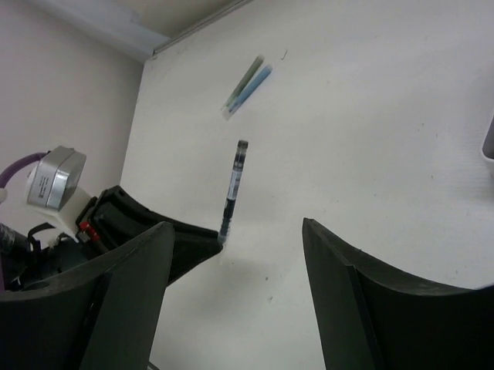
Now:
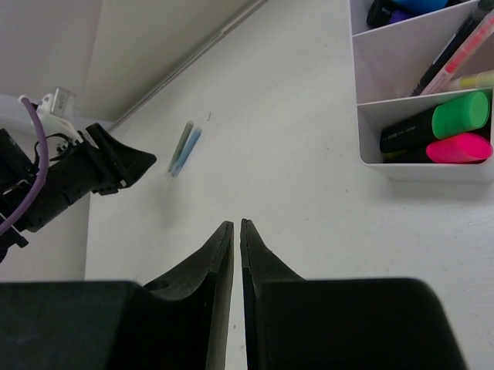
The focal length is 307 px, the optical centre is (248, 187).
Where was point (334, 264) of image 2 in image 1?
[395, 248]
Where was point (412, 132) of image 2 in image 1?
out of view
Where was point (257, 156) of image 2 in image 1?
[333, 113]
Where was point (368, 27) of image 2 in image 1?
out of view
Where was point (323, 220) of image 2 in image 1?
[394, 201]
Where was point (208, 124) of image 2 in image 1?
[282, 63]
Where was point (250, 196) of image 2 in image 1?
[314, 154]
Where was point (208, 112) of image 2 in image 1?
[284, 50]
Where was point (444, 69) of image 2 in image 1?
out of view
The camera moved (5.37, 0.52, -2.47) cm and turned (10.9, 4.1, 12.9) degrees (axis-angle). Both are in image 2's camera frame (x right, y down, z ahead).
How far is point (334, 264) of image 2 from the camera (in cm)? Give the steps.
In image 1: (395, 248)
Lens distortion: small
Without the rotation = (395, 248) rotated by (-10.9, -4.1, -12.9) degrees = (392, 275)
Disparity in x = 392 - 334 = 58 px
Pixels from centre = 392 - 248 = 144 px
Depth = (focal length * move right - pixels from centre * move ahead) / disparity = (307 * 5.37 - 144 * (-2.47)) / 58 = (1648.59 - (-355.68)) / 58 = 2004.27 / 58 = 34.6 cm
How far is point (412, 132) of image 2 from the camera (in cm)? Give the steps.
In image 1: out of view, so can't triangulate
Depth by eye ~ 24.6 cm
